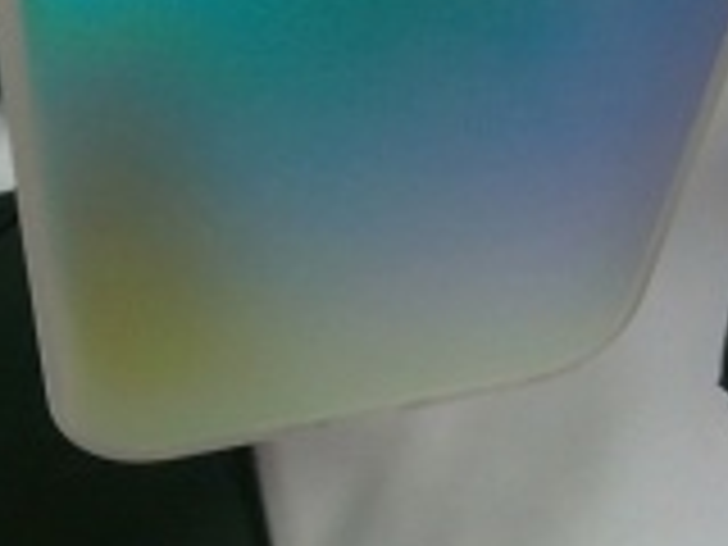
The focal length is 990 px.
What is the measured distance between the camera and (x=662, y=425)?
20.6 cm

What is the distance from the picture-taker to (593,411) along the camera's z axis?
0.207m

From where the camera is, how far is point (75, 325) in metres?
0.117

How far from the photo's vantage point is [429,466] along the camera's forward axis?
0.663ft

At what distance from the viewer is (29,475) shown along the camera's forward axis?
191mm

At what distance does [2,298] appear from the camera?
20.6 cm

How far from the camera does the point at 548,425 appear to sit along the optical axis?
0.206 metres

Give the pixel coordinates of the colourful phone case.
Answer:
(384,34)
